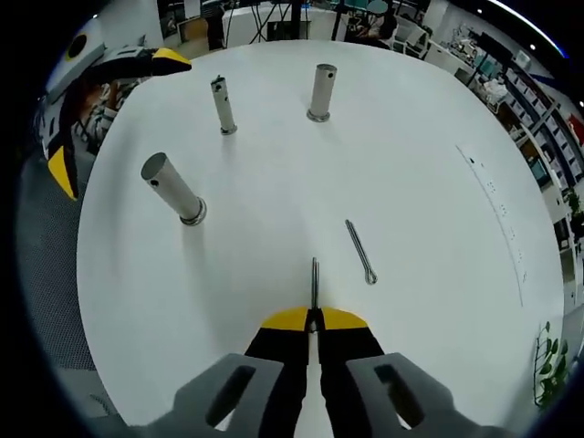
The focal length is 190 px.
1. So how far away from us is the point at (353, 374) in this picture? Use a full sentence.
The distance from the camera to the point at (353, 374) is 0.047m.
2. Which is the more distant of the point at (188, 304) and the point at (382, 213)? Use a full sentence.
Between the point at (188, 304) and the point at (382, 213), the more distant from the lens is the point at (382, 213).
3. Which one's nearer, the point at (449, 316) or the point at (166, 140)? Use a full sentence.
Between the point at (166, 140) and the point at (449, 316), the nearer to the camera turns out to be the point at (449, 316).
